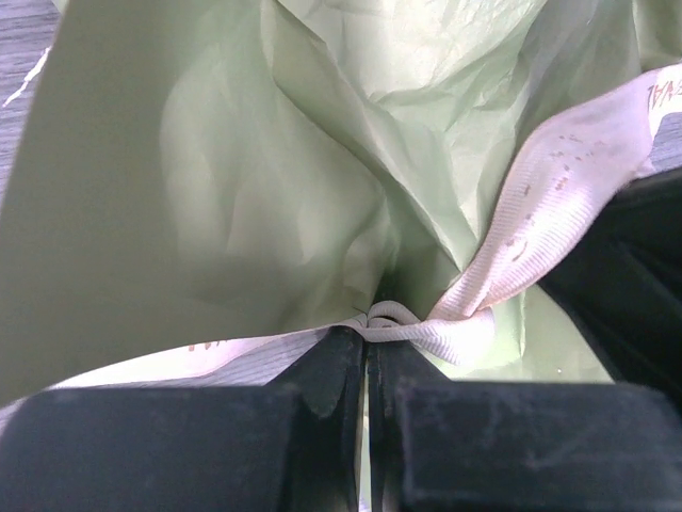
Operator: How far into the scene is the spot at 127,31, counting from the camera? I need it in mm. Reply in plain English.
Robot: The spot at 127,31 lies at roughly 140 mm from the camera.
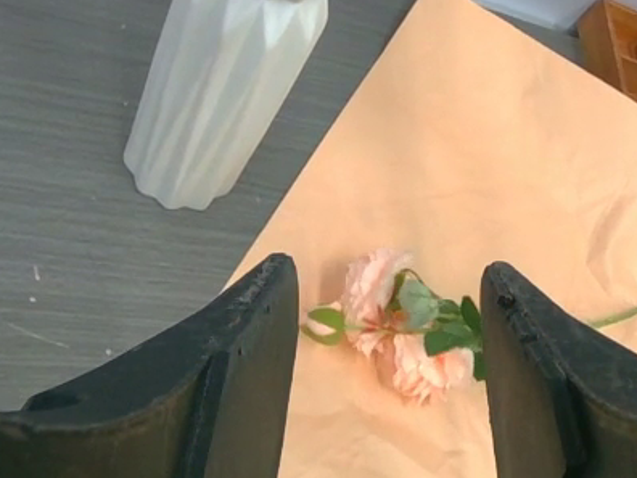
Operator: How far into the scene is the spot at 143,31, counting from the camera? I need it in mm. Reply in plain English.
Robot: The spot at 143,31 lies at roughly 561 mm from the camera.
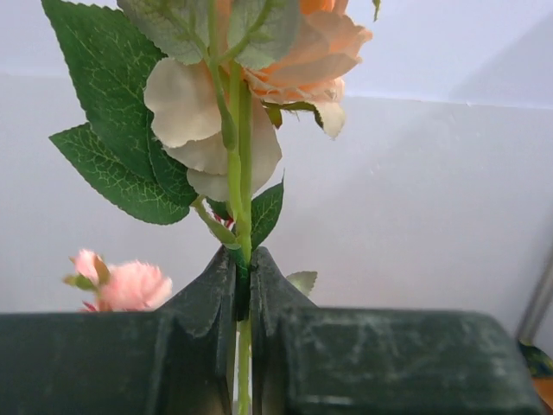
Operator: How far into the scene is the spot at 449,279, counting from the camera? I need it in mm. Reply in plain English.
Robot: The spot at 449,279 lies at roughly 791 mm from the camera.
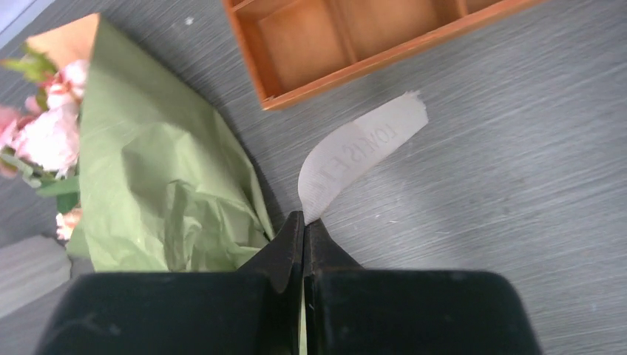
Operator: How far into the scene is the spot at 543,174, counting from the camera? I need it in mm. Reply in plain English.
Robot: The spot at 543,174 lies at roughly 281 mm from the camera.
